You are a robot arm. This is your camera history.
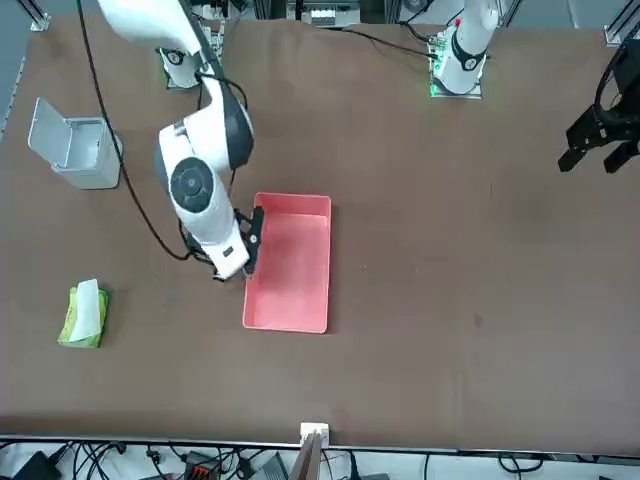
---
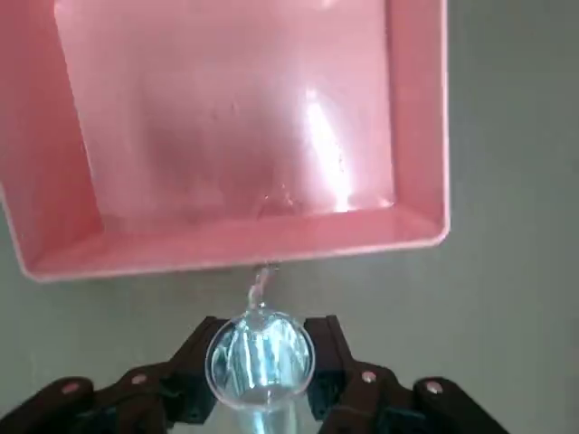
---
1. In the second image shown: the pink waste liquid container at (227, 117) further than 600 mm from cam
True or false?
false
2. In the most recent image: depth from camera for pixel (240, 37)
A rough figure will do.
317 mm
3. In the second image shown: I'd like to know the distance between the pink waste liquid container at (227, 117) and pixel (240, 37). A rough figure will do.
72 mm
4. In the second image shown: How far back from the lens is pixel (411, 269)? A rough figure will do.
368 mm
